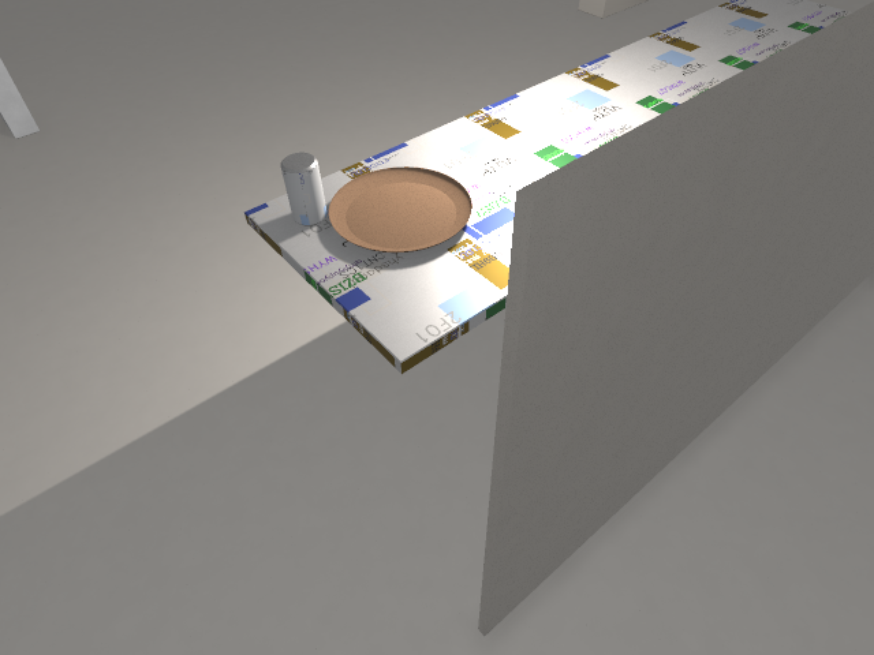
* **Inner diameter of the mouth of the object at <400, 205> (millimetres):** 271
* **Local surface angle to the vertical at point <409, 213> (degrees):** 90
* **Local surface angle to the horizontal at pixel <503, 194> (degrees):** 0
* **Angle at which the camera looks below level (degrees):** 47
